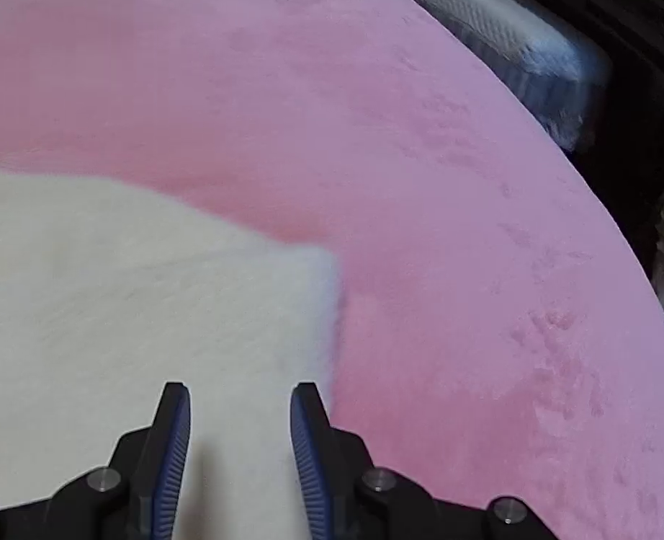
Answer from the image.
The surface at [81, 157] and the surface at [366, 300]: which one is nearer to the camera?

The surface at [366, 300].

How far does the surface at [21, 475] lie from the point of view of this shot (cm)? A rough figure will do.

14 cm.

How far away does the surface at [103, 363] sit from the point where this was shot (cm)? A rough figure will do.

17 cm.

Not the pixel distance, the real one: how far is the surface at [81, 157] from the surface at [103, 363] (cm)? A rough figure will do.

18 cm.

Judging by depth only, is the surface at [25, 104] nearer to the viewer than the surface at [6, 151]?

No.

